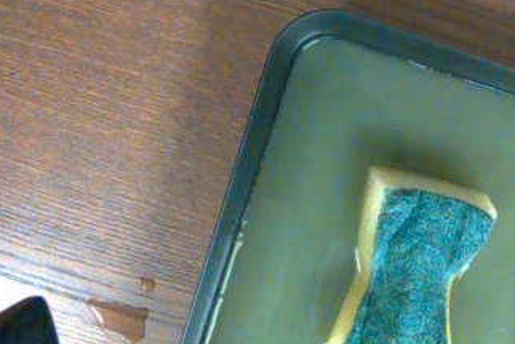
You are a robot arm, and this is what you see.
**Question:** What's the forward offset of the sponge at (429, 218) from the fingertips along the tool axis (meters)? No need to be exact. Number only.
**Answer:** 0.11

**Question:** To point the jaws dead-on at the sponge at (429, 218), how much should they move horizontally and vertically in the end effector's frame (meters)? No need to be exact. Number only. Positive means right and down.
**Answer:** [0.05, 0.05]

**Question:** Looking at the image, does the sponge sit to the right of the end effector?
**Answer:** yes

